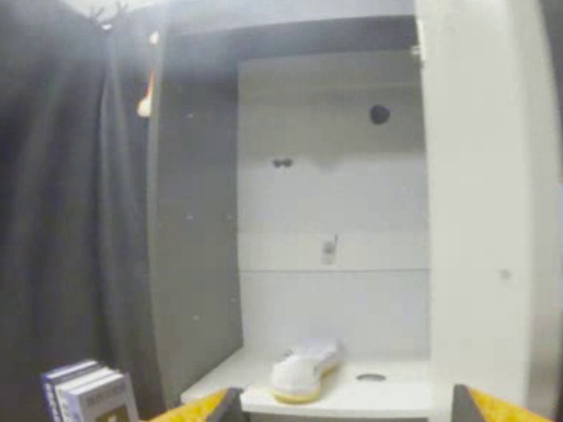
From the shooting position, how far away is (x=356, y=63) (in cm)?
82.8

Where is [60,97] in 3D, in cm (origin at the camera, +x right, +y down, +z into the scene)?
(-57.9, -32.5, 110.2)

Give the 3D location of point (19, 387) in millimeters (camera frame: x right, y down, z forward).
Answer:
(-620, 457, 904)

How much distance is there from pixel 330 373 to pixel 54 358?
0.723 meters

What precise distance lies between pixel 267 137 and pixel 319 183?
0.139 metres

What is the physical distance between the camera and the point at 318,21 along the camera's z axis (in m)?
0.584

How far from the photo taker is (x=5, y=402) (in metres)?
0.857

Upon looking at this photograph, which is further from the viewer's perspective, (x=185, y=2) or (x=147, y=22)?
(x=147, y=22)

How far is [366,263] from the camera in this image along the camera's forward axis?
0.809 m

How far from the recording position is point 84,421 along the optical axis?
2.405 ft

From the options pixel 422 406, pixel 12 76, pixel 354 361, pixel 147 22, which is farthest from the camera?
pixel 147 22

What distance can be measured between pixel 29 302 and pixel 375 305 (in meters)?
0.779

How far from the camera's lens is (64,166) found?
1.113m

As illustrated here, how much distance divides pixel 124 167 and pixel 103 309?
420mm

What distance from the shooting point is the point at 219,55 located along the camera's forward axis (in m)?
0.768

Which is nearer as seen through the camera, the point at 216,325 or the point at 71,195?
the point at 216,325

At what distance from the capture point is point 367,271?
0.807 meters
